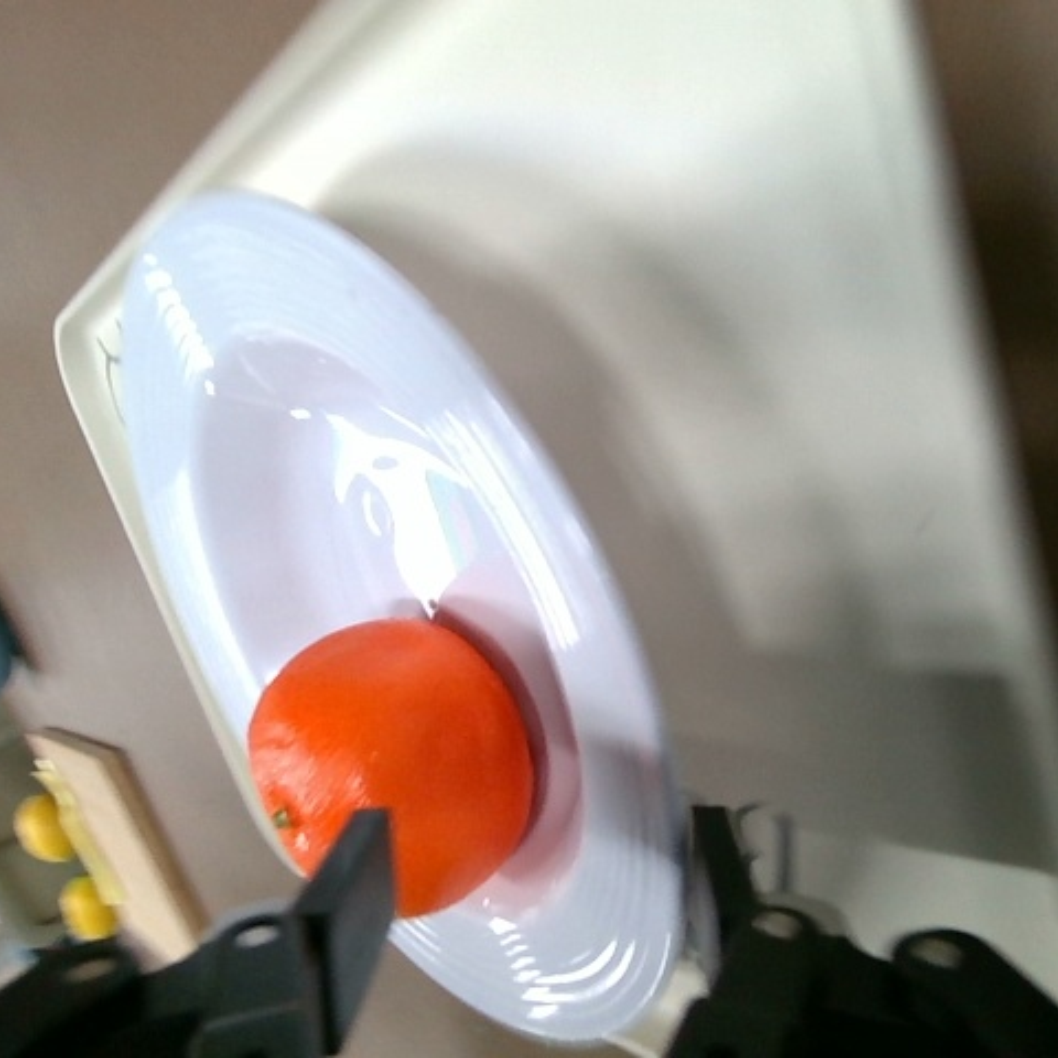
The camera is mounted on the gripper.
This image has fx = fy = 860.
**Question:** If someone dragged the orange @ column 393, row 717 to the wooden cutting board @ column 162, row 915, would that drag bring the object closer to the camera or farther from it?
Options: farther | closer
**Answer:** farther

**Question:** Relative to the plate @ column 338, row 472, how far left/right, up/down and forward/back is the orange @ column 393, row 717, using the camera's directions?
Options: 2.3 centimeters left, then 5.6 centimeters down, then 3.7 centimeters back | 2.3 centimeters right, then 5.6 centimeters down, then 3.7 centimeters back | 2.3 centimeters right, then 5.6 centimeters up, then 3.7 centimeters back | 2.3 centimeters left, then 5.6 centimeters up, then 3.7 centimeters back
**Answer:** 2.3 centimeters right, then 5.6 centimeters down, then 3.7 centimeters back

**Question:** in the photo, does the orange @ column 393, row 717 have to go down or up to get to the wooden cutting board @ column 162, row 915?
Options: down | up
**Answer:** down

**Question:** In the frame, is the plate @ column 338, row 472 to the right or to the left of the wooden cutting board @ column 162, row 915?
Options: left | right
**Answer:** right

**Question:** Is the orange @ column 393, row 717 slimmer than 7 centimeters?
Options: No | Yes
**Answer:** Yes

